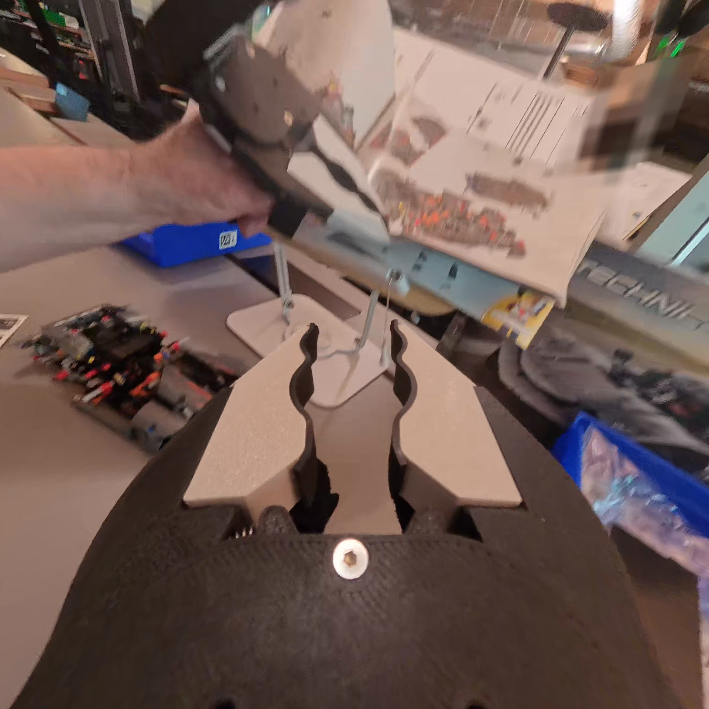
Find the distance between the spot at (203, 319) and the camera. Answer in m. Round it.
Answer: 0.44 m from the camera.
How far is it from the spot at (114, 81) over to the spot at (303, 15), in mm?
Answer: Estimated: 1497 mm.
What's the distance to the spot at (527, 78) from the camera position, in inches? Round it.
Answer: Depth: 14 in.
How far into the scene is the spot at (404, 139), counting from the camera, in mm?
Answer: 333 mm, roughly.
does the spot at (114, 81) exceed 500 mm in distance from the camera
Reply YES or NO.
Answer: YES
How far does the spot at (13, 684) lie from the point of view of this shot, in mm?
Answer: It's about 167 mm away.
